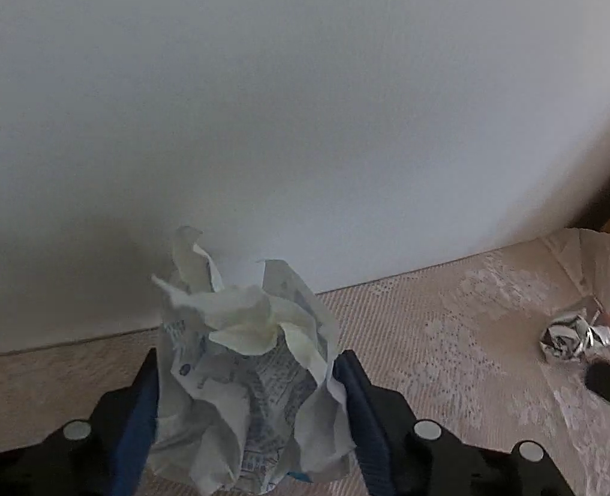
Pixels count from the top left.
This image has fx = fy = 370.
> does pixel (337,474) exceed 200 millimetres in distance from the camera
no
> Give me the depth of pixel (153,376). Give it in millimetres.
88 millimetres
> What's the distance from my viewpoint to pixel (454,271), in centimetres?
22.8 centimetres
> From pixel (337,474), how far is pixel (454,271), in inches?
6.8 inches
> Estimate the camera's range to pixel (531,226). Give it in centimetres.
29.6 centimetres
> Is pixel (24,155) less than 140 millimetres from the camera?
yes
